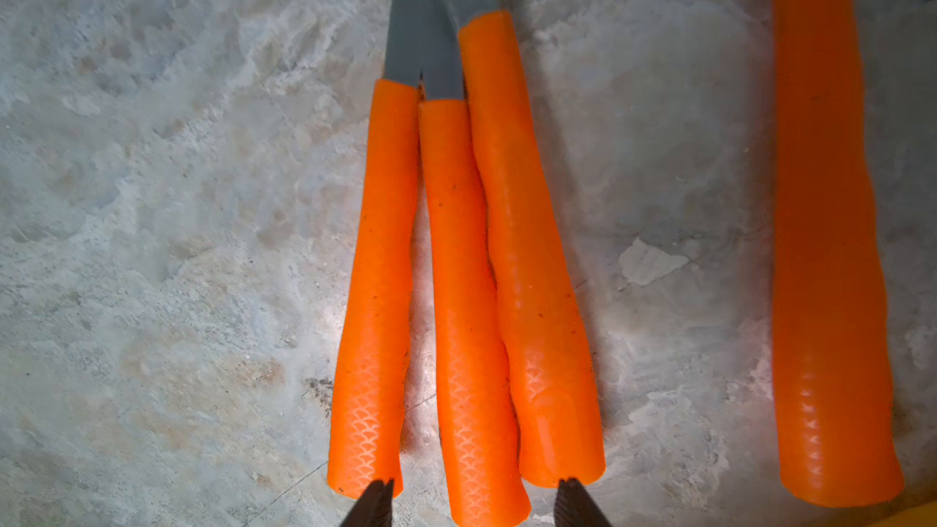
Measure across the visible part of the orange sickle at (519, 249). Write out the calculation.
Real span ≈ 2.2 cm
Endpoints: (489, 254), (560, 244)
Span in pixels = √((560 - 489)² + (254 - 244)²) = 72 px
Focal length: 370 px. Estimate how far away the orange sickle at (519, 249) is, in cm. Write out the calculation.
Depth = focal length · real span / span in pixels = 370 · 2.2 / 72 = 11.3 cm
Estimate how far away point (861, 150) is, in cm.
9.5
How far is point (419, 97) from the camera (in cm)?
11.6
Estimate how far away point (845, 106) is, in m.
0.09
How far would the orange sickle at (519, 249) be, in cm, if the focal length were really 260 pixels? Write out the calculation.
Depth = focal length · real span / span in pixels = 260 · 2.2 / 72 = 7.9 cm
